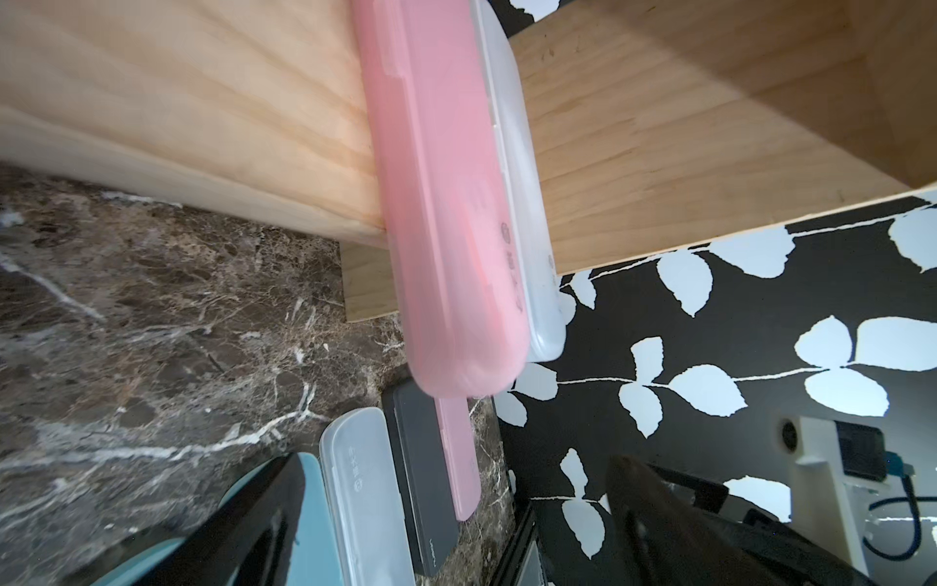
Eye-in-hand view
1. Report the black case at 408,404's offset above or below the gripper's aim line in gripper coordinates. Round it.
Down: 20 cm
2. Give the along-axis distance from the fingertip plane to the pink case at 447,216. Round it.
Roughly 4 cm
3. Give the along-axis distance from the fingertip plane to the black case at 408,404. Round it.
Roughly 22 cm
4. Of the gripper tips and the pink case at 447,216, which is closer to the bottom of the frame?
The gripper tips
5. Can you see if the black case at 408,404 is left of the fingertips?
Yes
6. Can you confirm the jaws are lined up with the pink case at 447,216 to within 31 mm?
No
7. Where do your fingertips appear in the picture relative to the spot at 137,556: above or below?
Above
